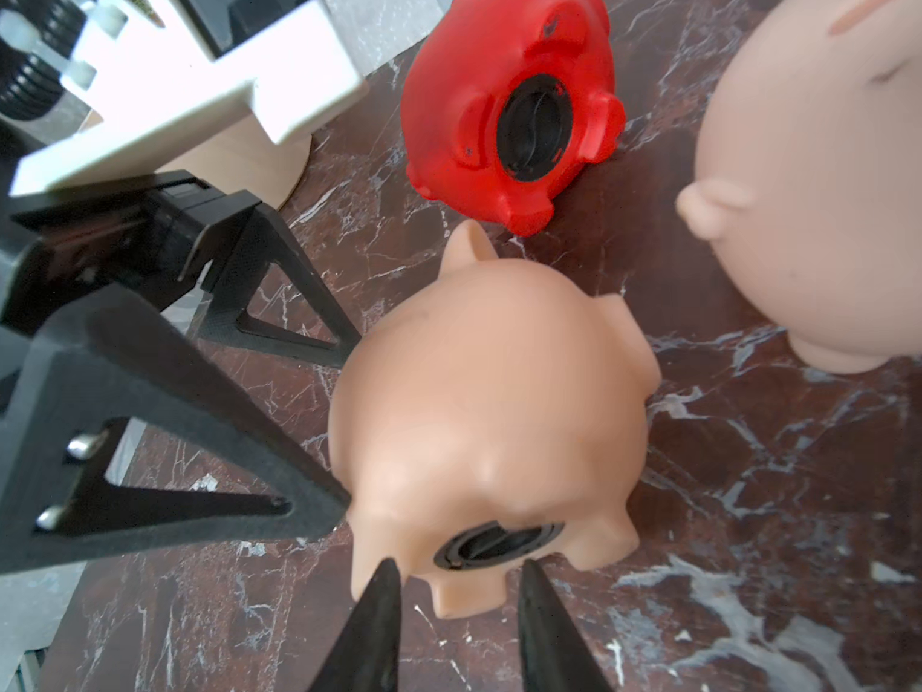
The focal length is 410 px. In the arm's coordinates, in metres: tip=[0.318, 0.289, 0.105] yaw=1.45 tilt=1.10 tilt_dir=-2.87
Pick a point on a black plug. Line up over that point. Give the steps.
Black plug: at (500, 541)
Going straight down, the gripper lands at: (601, 582)
Error right in the picture ≈ -0.005 m
Error up in the picture ≈ 0.009 m
Picture right, in the arm's axes = (cos(yaw), sin(yaw)) = (cos(1.45), sin(1.45)) = (0.121, 0.993)
Picture up, in the arm's axes = (-sin(yaw), cos(yaw)) = (-0.993, 0.121)
Move = error right × picture right + error up × picture up = -0.005 × (0.121, 0.993) + 0.009 × (-0.993, 0.121) = (-0.010, -0.004) m
Target = tip + move = (0.318, 0.289) + (-0.010, -0.004) = (0.308, 0.285) m
Distance to move = √((-0.010)² + (-0.004)²) = 0.011 m
Already lined up (within 0.02 m)? 0.011 < 0.02, so yes
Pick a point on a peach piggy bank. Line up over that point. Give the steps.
Peach piggy bank: at (491, 386)
Going straight down, the gripper lands at: (601, 582)
Error right in the picture ≈ 0.010 m (as if seen from straight overhead; perspective puts the point's pixel left of the landing spot)
Error up in the picture ≈ 0.043 m
Picture right, in the arm's axes = (cos(yaw), sin(yaw)) = (cos(1.45), sin(1.45)) = (0.121, 0.993)
Picture up, in the arm's axes = (-sin(yaw), cos(yaw)) = (-0.993, 0.121)
Move = error right × picture right + error up × picture up = 0.010 × (0.121, 0.993) + 0.043 × (-0.993, 0.121) = (-0.041, 0.015) m
Target = tip + move = (0.318, 0.289) + (-0.041, 0.015) = (0.277, 0.304) m
Distance to move = √((-0.041)² + 0.015²) = 0.044 m
Already lined up (within 0.02 m)? 0.044 ≥ 0.02, so no
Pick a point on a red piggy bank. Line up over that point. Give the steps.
Red piggy bank: at (515, 103)
Going straight down, the gripper lands at: (601, 582)
Error right in the picture ≈ 0.017 m (as if seen from straight overhead; perspective puts the point's pixel left of the landing spot)
Error up in the picture ≈ 0.180 m
Picture right, in the arm's axes = (cos(yaw), sin(yaw)) = (cos(1.45), sin(1.45)) = (0.121, 0.993)
Picture up, in the arm's axes = (-sin(yaw), cos(yaw)) = (-0.993, 0.121)
Move = error right × picture right + error up × picture up = 0.017 × (0.121, 0.993) + 0.180 × (-0.993, 0.121) = (-0.177, 0.039) m
Target = tip + move = (0.318, 0.289) + (-0.177, 0.039) = (0.141, 0.328) m
Distance to move = √((-0.177)² + 0.039²) = 0.181 m
Already lined up (within 0.02 m)? 0.181 ≥ 0.02, so no
